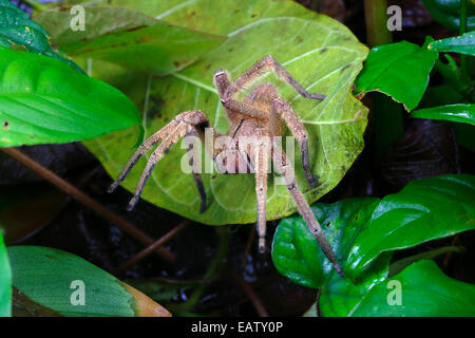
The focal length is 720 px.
farther from viewpoint the surface at (53, 120) vs the brown spider at (244, 125):
The brown spider at (244, 125).
Euclidean the green leaf at (128, 38)–the plant stem at (151, 247):
0.099 meters.
lens-to-green leaf at (128, 38) distance:
0.327 meters.
camera depth of the plant stem at (151, 247):
0.345 meters.
the surface at (310, 186)/the surface at (21, 199) farther from lens:
The surface at (21, 199).
the surface at (433, 224) z distance from camera:
0.261 meters.
